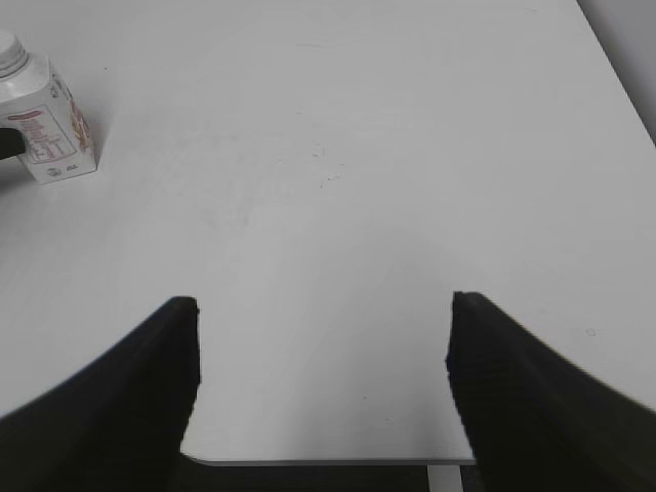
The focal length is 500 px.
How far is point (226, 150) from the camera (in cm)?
47.6
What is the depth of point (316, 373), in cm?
34.7
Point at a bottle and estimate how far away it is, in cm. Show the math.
Pixel: (41, 123)
Edges: (15, 35), (61, 179)
Size in the image = √((61 − 15)² + (179 − 35)²) = 151 px
Actual size ≈ 12.1 cm
Depth = focal length × actual size ÷ size in the image = 500 × 12.1 ÷ 151 = 40.1 cm
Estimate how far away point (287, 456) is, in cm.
31.7
